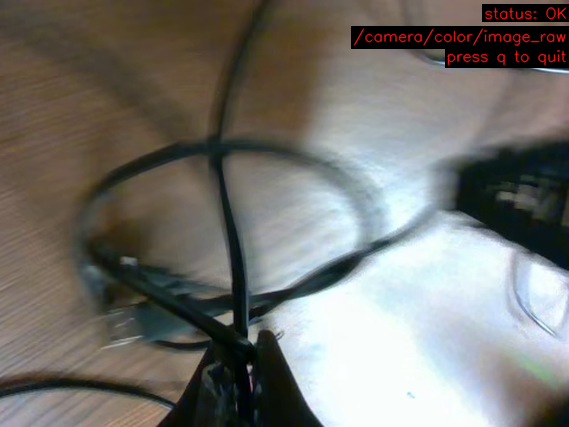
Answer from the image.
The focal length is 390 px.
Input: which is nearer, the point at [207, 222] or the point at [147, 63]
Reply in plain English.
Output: Between the point at [207, 222] and the point at [147, 63], the one more in the foreground is the point at [147, 63].
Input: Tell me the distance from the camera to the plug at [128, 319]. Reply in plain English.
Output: From where the picture was taken, the plug at [128, 319] is about 15.1 cm away.
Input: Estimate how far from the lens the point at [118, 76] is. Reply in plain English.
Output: Seen from the camera, the point at [118, 76] lies at a depth of 12.7 cm.
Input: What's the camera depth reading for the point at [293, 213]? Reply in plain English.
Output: In camera coordinates, the point at [293, 213] has a depth of 18.1 cm.
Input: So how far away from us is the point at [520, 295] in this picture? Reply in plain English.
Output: Measured from the camera, the point at [520, 295] is 31.9 cm away.
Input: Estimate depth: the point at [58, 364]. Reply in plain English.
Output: Relative to the camera, the point at [58, 364] sits at a depth of 14.1 cm.
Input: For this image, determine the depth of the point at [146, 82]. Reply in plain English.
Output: The camera is separated from the point at [146, 82] by 13.3 cm.
